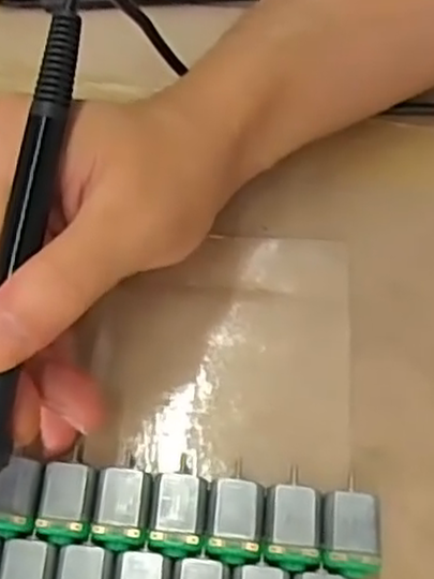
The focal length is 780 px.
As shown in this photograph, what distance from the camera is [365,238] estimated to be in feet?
1.060

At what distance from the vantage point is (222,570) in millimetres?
254

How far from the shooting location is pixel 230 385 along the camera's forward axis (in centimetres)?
29.4

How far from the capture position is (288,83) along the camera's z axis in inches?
11.49

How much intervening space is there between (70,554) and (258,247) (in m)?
0.141

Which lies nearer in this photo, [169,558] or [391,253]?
[169,558]

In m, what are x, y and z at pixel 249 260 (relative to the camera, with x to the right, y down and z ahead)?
(0.013, -0.012, 0.318)

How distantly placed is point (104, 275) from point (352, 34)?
0.146 m

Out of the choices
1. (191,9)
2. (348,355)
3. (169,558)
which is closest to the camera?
(169,558)

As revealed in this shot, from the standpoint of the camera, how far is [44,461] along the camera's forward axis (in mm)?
273

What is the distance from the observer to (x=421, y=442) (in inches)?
11.35

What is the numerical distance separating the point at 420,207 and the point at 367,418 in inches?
3.76

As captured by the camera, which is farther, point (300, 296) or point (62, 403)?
point (300, 296)

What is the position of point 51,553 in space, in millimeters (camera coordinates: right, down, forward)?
(-56, 89, 257)

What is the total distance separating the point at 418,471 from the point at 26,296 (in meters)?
0.156

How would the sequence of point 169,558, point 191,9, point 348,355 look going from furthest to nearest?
point 191,9 → point 348,355 → point 169,558

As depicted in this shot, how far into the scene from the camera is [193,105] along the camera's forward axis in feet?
0.887

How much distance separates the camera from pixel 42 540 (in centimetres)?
25.9

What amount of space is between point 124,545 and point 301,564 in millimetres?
58

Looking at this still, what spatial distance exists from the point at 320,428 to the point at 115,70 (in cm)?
18.9

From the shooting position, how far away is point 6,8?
0.381 m

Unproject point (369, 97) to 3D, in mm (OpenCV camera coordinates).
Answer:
(61, -77, 317)
